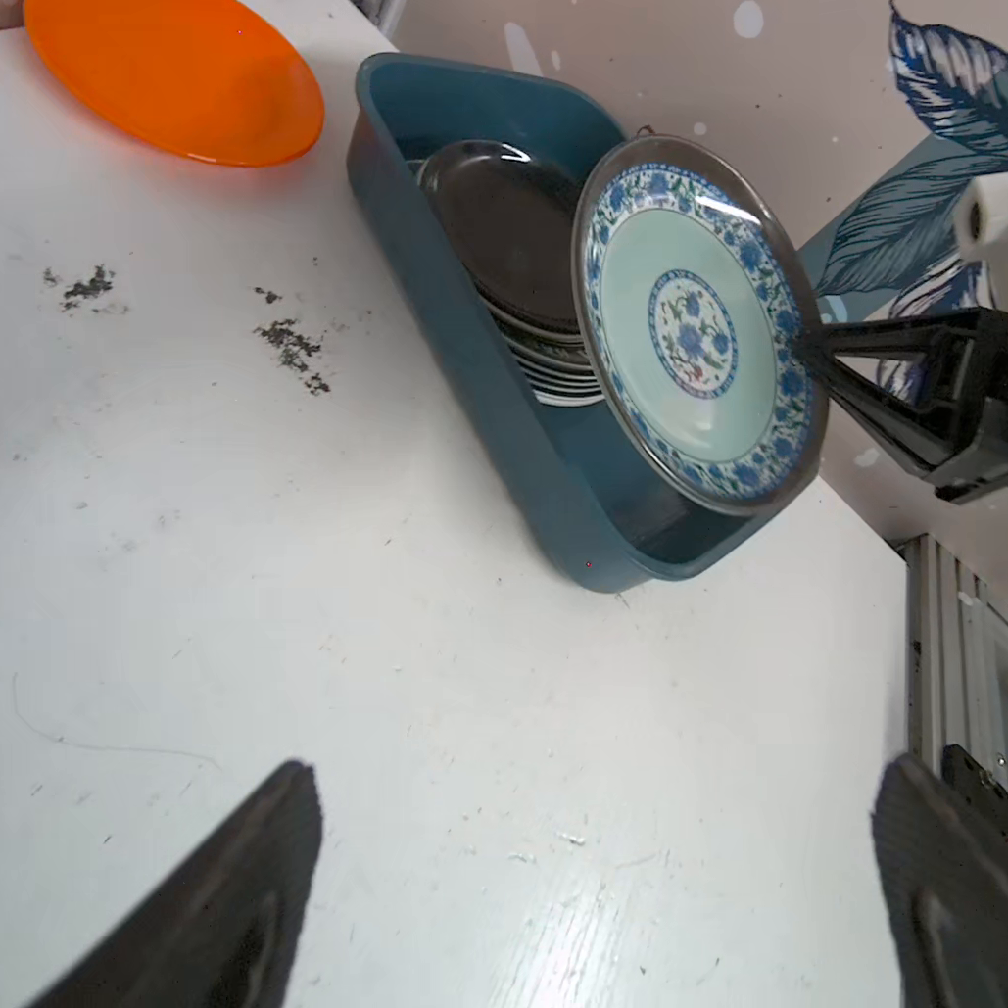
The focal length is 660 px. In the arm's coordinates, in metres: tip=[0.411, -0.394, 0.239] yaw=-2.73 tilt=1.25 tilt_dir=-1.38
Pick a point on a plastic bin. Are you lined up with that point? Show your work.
Plastic bin: at (445, 293)
Where the gripper would land, going straight down: (246, 933)
Offset right in the picture ≈ 0.007 m
Offset up in the picture ≈ 0.265 m
Picture right, in the arm's axes = (cos(yaw), sin(yaw)) = (cos(-2.73), sin(-2.73)) = (-0.916, -0.400)
Picture up, in the arm's axes = (-sin(yaw), cos(yaw)) = (0.400, -0.916)
Move = offset right · picture right + offset up · picture up = 0.007 · (-0.916, -0.400) + 0.265 · (0.400, -0.916) = (0.100, -0.246) m
New position = tip + move = (0.411, -0.394) + (0.100, -0.246) = (0.511, -0.640) m
Distance to move = √(0.100² + (-0.246)²) = 0.266 m
Lined up (within 0.02 m)? 0.266 ≥ 0.02, so no
